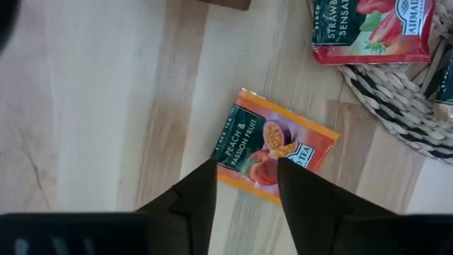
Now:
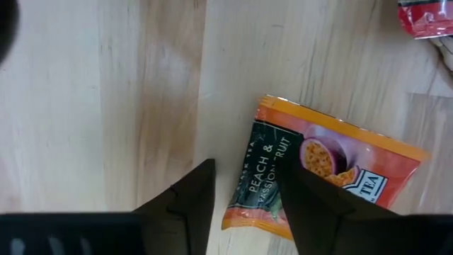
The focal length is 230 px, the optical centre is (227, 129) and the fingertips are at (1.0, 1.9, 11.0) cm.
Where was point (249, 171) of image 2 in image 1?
[226, 138]
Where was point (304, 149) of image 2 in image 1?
[266, 127]
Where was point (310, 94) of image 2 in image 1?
[267, 94]
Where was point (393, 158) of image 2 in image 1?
[319, 136]
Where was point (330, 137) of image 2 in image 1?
[281, 121]
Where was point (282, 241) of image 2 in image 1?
[245, 196]
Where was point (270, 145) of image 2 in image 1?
[243, 124]
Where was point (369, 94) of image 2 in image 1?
[303, 97]
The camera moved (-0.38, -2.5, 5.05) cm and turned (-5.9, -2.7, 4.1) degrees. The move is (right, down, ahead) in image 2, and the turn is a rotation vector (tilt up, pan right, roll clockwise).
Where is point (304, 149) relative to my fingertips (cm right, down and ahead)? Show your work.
Same point in image 1: (266, 127)
Lens distortion: small
Corrected for the turn = (266, 127) rotated by (5.9, 2.7, -4.1) degrees = (276, 100)
Parallax in y = 100 − 149 = -49 px
Pixels from centre = 100 − 129 = -29 px
Depth = (focal length × move down − pixels from centre × move ahead) / parallax = (230 × (-2.5) − (-29) × 5.05) / (-49) = (-575 − (-146.45)) / (-49) = -428.55 / (-49) = 8.7 cm
Right of the camera = (x − centre x) × depth / focal length = (304 − 227) × 8.7 / 230 = 2.9 cm
Down from the camera = (y − centre y) × depth / focal length = (149 − 129) × 8.7 / 230 = 0.8 cm
Offset = (right, down, depth) − fingertips = (2.9, 0.8, 8.7) − (1.0, 1.9, 11.0) = (1.9, -1.1, -2.3) cm
Between the fingers? no
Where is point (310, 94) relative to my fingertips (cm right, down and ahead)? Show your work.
Same point in image 1: (267, 94)
Lens distortion: small
Corrected for the turn = (267, 94) rotated by (5.9, 2.7, -4.1) degrees = (276, 66)
Parallax in x = 276 − 310 = -34 px
Pixels from centre = 276 − 227 = 49 px
Depth = (focal length × move right − pixels from centre × move ahead) / parallax = (230 × (-0.38) − 49 × 5.05) / (-34) = (-87.4 − 247.45) / (-34) = -334.85 / (-34) = 9.8 cm
Right of the camera = (x − centre x) × depth / focal length = (310 − 227) × 9.8 / 230 = 3.5 cm
Down from the camera = (y − centre y) × depth / focal length = (94 − 129) × 9.8 / 230 = -1.5 cm
Offset = (right, down, depth) − fingertips = (3.5, -1.5, 9.8) − (1.0, 1.9, 11.0) = (2.5, -3.4, -1.2) cm
Between the fingers? no
